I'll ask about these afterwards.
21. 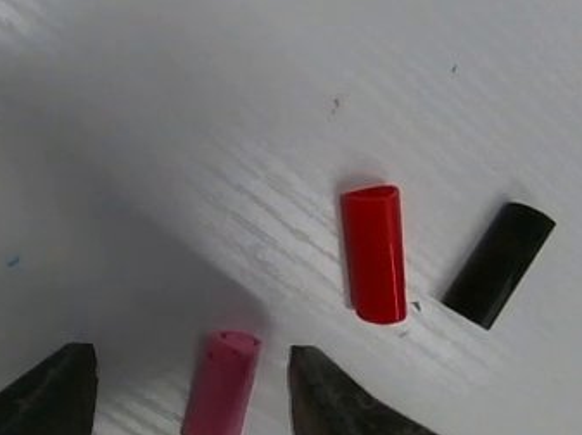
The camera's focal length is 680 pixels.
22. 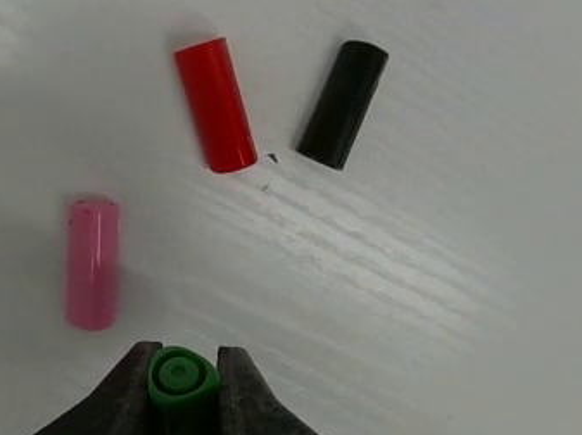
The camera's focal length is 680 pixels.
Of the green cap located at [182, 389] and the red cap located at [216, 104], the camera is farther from the red cap.
